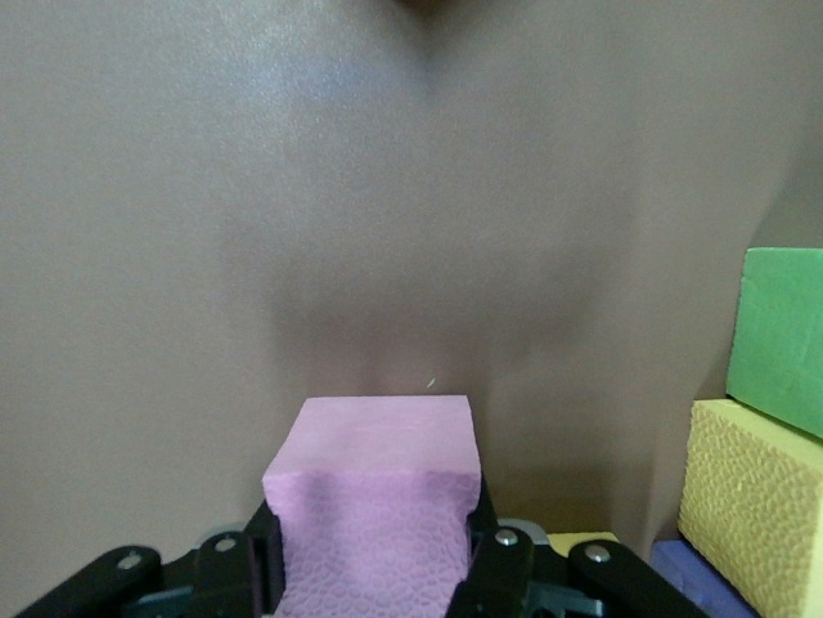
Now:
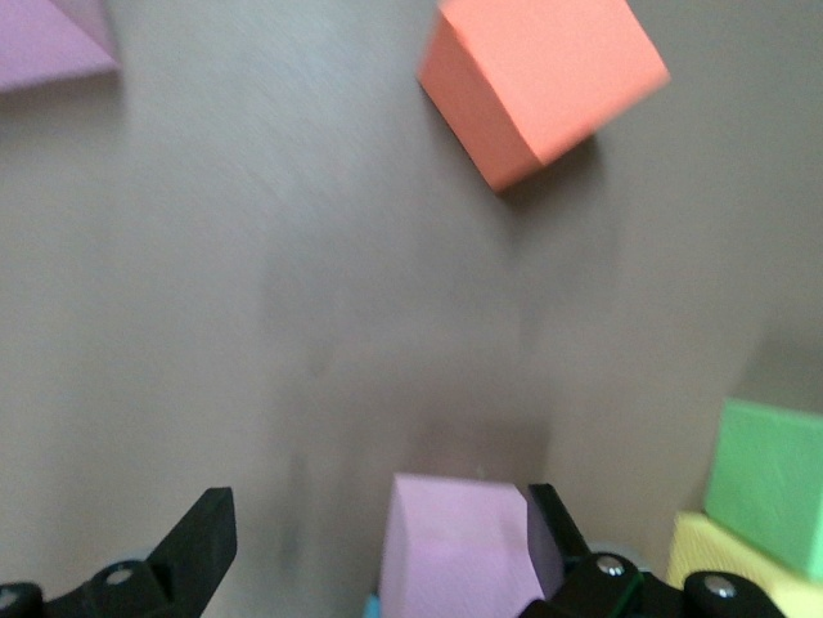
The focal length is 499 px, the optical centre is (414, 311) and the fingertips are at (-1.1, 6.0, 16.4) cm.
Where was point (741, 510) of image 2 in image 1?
[775, 386]
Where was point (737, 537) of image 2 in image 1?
[772, 422]
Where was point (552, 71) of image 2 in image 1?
out of view
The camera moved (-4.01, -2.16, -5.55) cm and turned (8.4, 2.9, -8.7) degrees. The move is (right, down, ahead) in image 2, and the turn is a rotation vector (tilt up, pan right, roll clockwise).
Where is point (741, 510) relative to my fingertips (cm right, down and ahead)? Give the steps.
Same point in image 1: (775, 386)
Lens distortion: small
Without the rotation = (775, 386) rotated by (-8.4, -2.9, 8.7) degrees = (731, 512)
Parallax in x = 731 - 741 = -10 px
Pixels from centre = 731 - 414 = 317 px
Depth = (focal length * move right - pixels from centre * move ahead) / parallax = (499 * (-4.01) - 317 * (-5.55)) / (-10) = (-2000.99 - (-1759.35)) / (-10) = -241.64 / (-10) = 24.2 cm
Right of the camera ~ 16.0 cm
Down from the camera ~ 9.8 cm
From the fingertips = (right, down, depth) - fingertips = (16.0, 9.8, 24.2) - (-1.1, 6.0, 16.4) = (17.1, 3.8, 7.8) cm
If I closed now, would that point be between the fingertips? no
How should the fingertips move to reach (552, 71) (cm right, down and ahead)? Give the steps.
Same point in image 1: out of view, so can't triangulate
Depth by eye ~ 17.1 cm
Right of the camera = (x - centre x) * depth / focal length = (552 - 414) * 17.1 / 499 = 4.7 cm
Down from the camera = (y - centre y) * depth / focal length = (71 - 311) * 17.1 / 499 = -8.2 cm
From the fingertips = (right, down, depth) - fingertips = (4.7, -8.2, 17.1) - (-1.1, 6.0, 16.4) = (5.8, -14.2, 0.7) cm
If I closed now, would that point be between the fingertips? no
